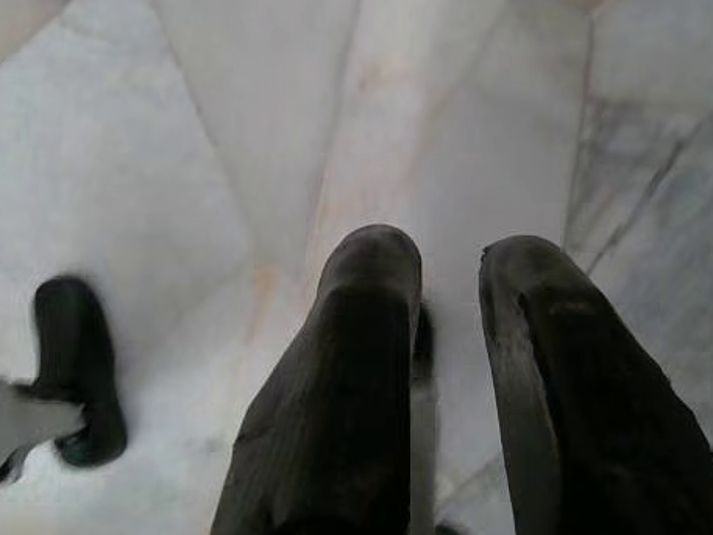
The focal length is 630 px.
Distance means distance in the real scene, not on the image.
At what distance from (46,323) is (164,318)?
113 millimetres

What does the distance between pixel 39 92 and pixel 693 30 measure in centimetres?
68.5

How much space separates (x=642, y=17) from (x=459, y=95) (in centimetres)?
20.5

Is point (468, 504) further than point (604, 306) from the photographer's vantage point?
Yes

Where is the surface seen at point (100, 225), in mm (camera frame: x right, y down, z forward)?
(-268, -45, 680)

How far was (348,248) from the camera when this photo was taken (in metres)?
0.110

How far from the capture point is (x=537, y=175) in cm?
63.0

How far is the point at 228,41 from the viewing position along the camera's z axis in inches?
25.55

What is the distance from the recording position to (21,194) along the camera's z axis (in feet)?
2.255

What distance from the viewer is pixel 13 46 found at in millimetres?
673

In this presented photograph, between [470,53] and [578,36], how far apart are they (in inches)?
4.43

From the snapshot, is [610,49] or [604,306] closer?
[604,306]

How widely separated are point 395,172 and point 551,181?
16.2cm

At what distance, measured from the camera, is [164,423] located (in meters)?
0.692

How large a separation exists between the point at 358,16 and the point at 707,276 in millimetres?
453

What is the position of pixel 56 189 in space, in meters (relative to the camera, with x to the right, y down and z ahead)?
(-0.314, -0.083, 0.682)

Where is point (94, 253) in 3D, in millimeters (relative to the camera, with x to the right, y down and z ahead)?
(-275, -16, 684)

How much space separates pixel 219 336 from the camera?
677mm

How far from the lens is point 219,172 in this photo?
0.662 meters

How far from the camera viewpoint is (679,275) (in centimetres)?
62.6
